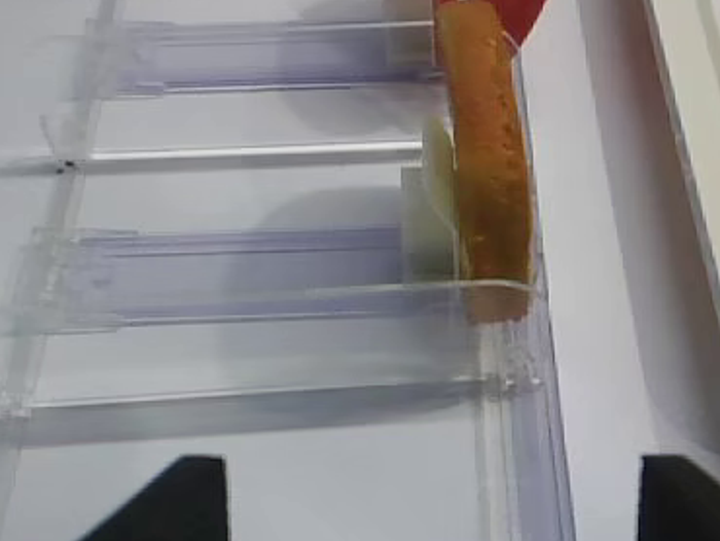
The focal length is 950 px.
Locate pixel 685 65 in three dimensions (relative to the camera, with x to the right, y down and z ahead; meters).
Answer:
(0.101, -0.064, 0.292)

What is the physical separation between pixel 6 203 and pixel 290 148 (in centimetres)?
9.0

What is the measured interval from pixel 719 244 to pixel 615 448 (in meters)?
0.062

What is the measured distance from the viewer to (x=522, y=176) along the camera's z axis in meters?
0.227

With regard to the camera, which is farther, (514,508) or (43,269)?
(43,269)

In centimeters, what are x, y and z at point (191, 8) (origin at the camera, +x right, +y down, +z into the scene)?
(-6.2, -9.7, 36.5)

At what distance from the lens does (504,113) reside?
23.4cm

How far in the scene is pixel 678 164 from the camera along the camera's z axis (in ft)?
0.968

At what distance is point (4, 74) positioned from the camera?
34.7 cm

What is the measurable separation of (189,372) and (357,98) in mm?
118

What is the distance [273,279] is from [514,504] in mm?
99

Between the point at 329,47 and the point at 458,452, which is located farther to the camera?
the point at 329,47

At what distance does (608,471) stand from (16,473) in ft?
0.496

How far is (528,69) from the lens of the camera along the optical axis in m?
0.327

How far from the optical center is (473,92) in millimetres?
239

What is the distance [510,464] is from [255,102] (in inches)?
6.29

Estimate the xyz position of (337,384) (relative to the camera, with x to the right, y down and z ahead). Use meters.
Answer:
(-0.006, 0.031, 0.260)

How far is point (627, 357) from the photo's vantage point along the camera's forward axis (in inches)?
10.06

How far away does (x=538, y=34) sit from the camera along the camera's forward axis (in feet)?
1.096

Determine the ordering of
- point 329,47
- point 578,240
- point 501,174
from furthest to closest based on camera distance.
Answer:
point 329,47, point 578,240, point 501,174

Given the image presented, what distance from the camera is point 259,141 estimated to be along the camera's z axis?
0.321 m

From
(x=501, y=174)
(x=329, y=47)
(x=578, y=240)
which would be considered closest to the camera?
(x=501, y=174)
